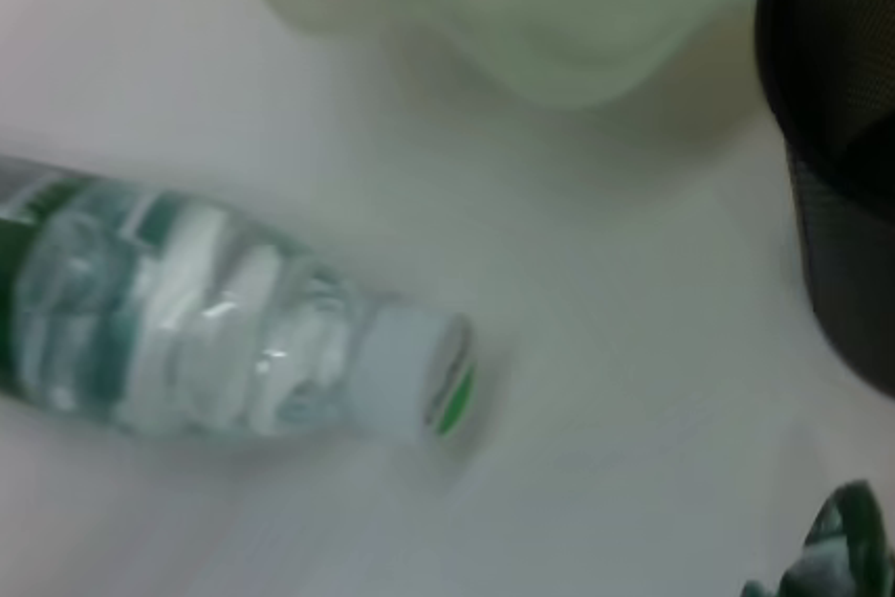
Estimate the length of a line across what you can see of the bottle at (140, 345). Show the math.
Real span ~ 5.6 cm
Edge pixels: (122, 429), (175, 192)
Apparent span = sqrt((175 - 122)**2 + (429 - 192)**2) = 243 px
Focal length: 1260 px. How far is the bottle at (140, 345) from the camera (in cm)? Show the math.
Distance from the camera = focal length * real span / apparent span = 1260 * 5.6 / 243 = 29.0 cm
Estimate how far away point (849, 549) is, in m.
0.27
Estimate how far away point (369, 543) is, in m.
0.31
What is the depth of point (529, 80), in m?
0.29
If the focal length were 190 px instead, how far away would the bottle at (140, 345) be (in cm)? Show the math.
Distance from the camera = focal length * real span / apparent span = 190 * 5.6 / 243 = 4.4 cm
